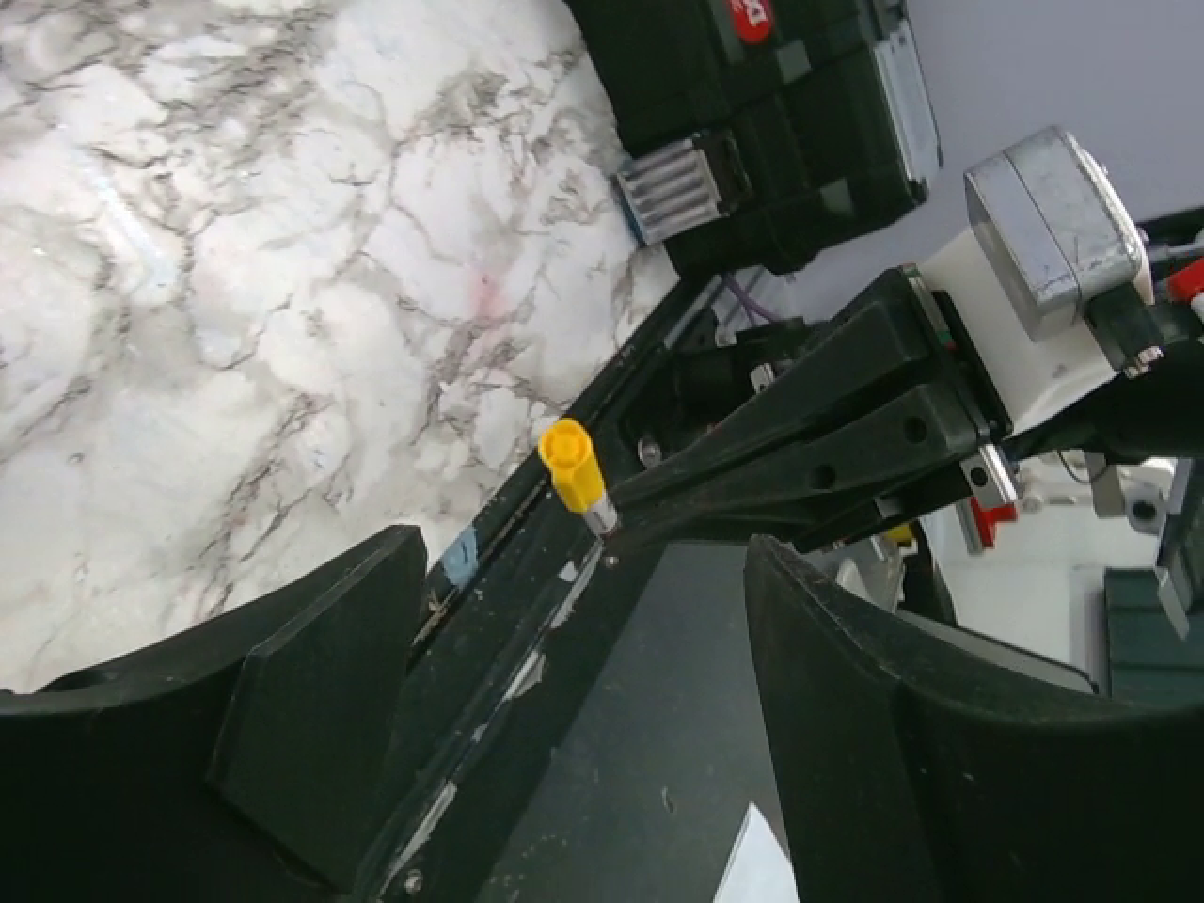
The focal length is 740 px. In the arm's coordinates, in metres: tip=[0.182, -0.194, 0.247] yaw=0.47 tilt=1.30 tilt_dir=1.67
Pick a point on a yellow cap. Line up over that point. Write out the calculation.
Yellow cap: at (567, 446)
Going straight down, the gripper lands at: (126, 598)
Gap right in the image ≈ 0.011 m
Gap up in the image ≈ 0.027 m
Image right, in the arm's axes = (cos(yaw), sin(yaw)) = (cos(0.47), sin(0.47)) = (0.892, 0.453)
Image up, in the arm's axes = (-sin(yaw), cos(yaw)) = (-0.453, 0.892)
Move = gap right · image right + gap up · image up = 0.011 · (0.892, 0.453) + 0.027 · (-0.453, 0.892) = (-0.002, 0.029) m
New position = tip + move = (0.182, -0.194) + (-0.002, 0.029) = (0.180, -0.165) m
Length of the move = √((-0.002)² + 0.029²) = 0.029 m
Lined up already (within 0.02 m)? 0.029 ≥ 0.02, so no
